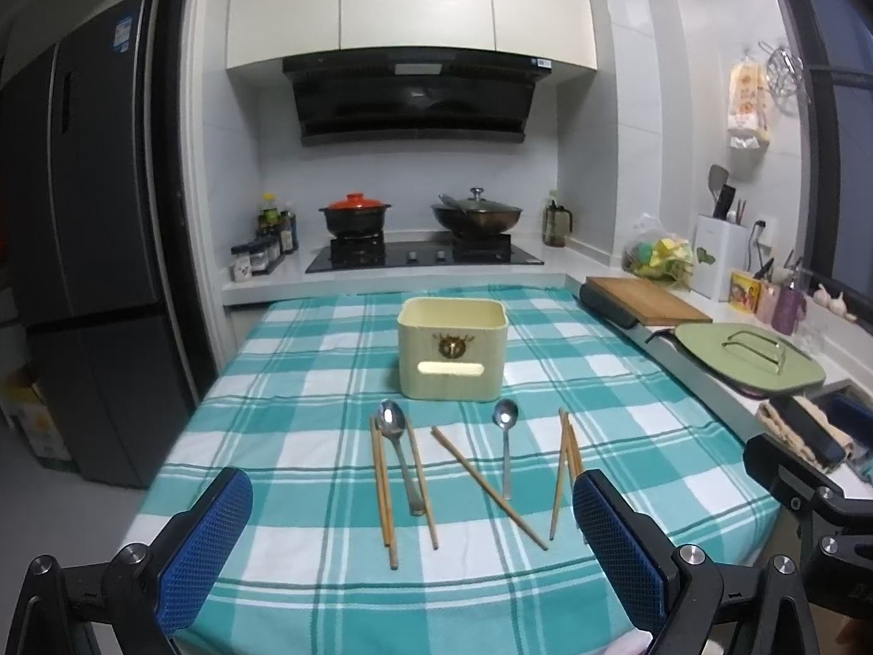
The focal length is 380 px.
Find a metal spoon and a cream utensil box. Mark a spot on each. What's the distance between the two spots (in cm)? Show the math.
Metal spoon: pixel (390, 418), depth ≈ 52.5 cm
Cream utensil box: pixel (452, 342), depth ≈ 54.4 cm
Offset across the image ≈ 13.7 cm
Depth offset = 54.4 - 52.5 = 1.9 cm
Total distance = √(offset across the image² + depth offset²) = √(13.7² + 1.9²) = 13.8 cm
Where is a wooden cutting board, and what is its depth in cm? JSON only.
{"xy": [653, 306], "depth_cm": 73.3}
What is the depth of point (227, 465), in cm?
45.7
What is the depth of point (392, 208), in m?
1.488
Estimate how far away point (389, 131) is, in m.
1.330
